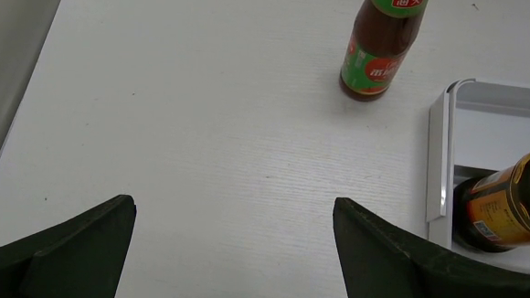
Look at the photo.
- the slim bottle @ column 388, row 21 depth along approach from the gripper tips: 17.6 centimetres
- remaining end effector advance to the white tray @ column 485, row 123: 17.5 centimetres
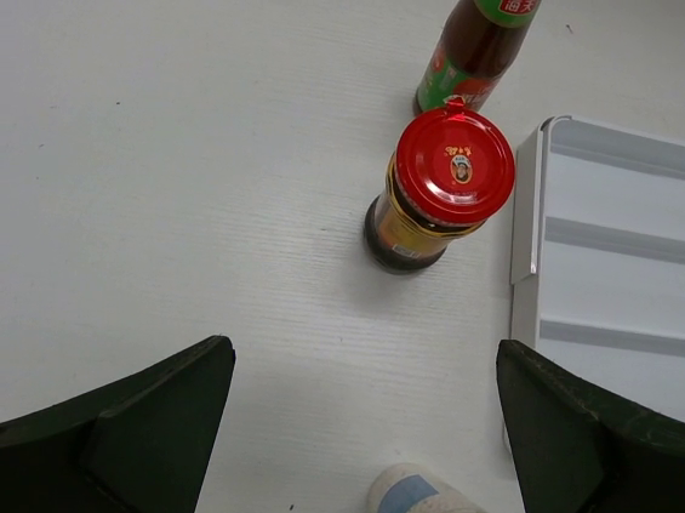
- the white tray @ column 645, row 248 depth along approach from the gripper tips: 21.1 centimetres
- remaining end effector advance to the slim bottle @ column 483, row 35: 22.9 centimetres
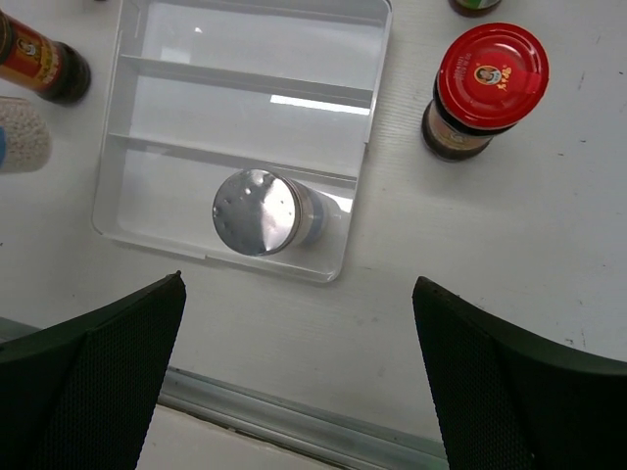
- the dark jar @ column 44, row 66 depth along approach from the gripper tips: 29.7 centimetres
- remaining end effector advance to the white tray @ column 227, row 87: 29.9 centimetres
